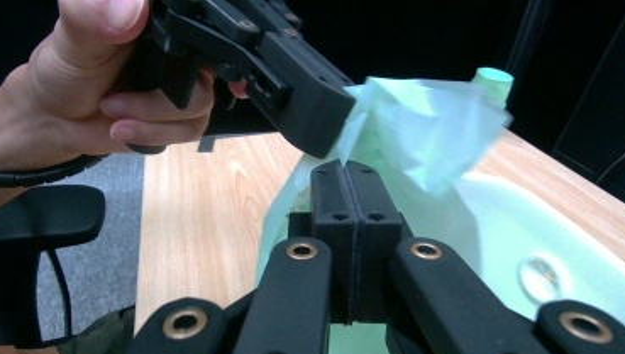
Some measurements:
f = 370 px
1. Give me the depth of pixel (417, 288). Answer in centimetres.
6.4
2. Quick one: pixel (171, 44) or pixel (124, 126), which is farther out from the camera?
pixel (124, 126)
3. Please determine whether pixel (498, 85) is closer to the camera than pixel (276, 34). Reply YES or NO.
NO
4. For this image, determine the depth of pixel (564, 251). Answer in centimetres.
20.2
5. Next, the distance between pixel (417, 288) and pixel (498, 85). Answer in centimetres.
58.8
